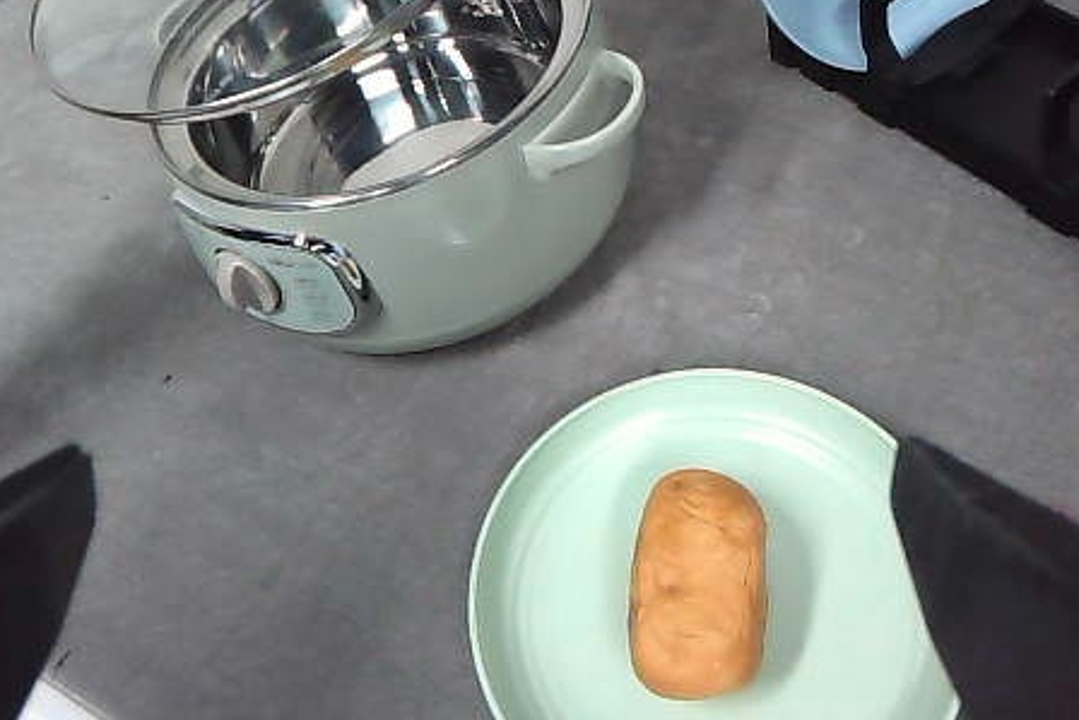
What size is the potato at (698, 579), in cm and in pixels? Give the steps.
Actual size ≈ 8.5 cm
Edge pixels: (698, 470), (698, 697)
Apparent size = 697 - 470 = 227 px
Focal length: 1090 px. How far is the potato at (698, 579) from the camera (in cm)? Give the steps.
Depth = focal length * actual size / apparent size = 1090 * 8.5 / 227 = 40.8 cm
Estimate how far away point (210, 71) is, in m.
0.586
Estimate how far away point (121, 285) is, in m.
0.679
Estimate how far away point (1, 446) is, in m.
0.616
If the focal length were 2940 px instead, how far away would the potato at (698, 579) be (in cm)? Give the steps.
Depth = focal length * actual size / apparent size = 2940 * 8.5 / 227 = 110.1 cm
